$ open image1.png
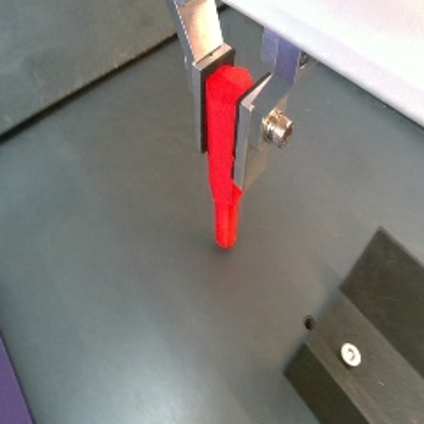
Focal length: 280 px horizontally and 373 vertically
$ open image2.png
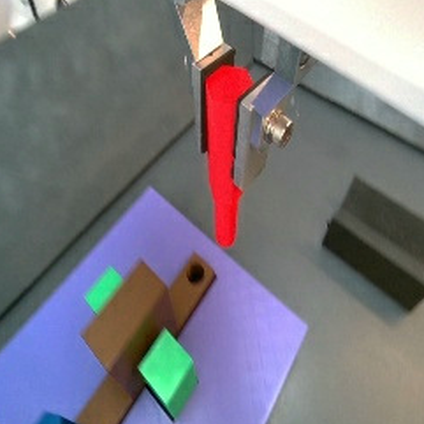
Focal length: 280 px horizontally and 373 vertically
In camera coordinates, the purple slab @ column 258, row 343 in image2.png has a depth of 11 inches.
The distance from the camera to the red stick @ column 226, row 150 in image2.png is 6 inches.
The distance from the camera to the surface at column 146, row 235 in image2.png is 13 inches.
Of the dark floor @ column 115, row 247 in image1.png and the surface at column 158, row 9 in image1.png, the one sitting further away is the surface at column 158, row 9 in image1.png.
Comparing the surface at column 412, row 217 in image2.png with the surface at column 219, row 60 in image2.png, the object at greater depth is the surface at column 412, row 217 in image2.png.
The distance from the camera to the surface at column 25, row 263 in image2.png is 14 inches.
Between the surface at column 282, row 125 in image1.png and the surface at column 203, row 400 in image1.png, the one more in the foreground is the surface at column 282, row 125 in image1.png.
